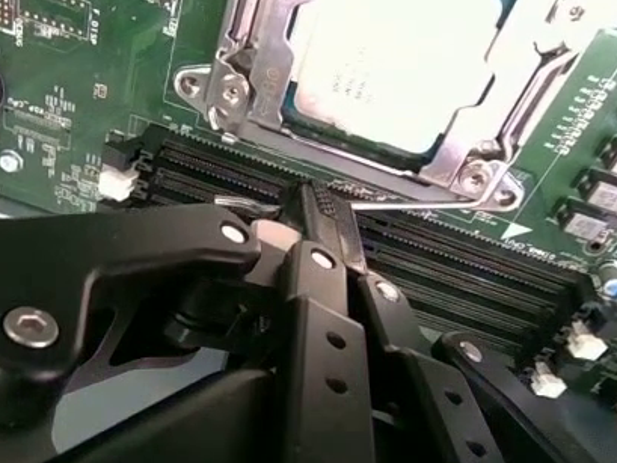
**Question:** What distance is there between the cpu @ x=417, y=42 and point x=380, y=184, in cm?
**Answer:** 4.4

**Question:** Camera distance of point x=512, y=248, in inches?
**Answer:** 7.3

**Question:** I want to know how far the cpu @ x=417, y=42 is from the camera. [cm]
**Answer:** 14.6

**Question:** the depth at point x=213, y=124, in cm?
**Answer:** 16.8

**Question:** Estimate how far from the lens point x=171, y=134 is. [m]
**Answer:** 0.174

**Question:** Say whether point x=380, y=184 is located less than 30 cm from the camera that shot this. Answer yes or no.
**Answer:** Yes

